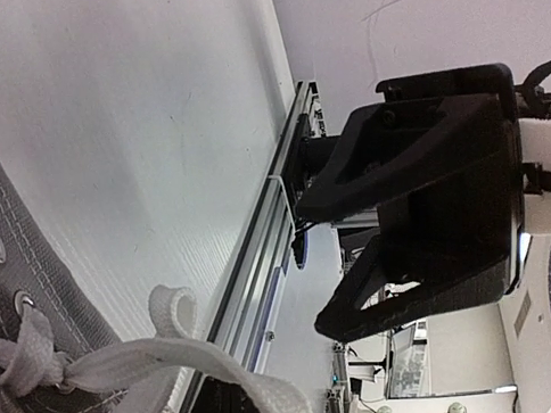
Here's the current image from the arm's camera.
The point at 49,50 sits 14.3 cm from the camera.
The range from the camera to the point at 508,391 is 383.4 cm.
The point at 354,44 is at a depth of 62.0 cm.
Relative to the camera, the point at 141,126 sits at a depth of 21.4 cm.
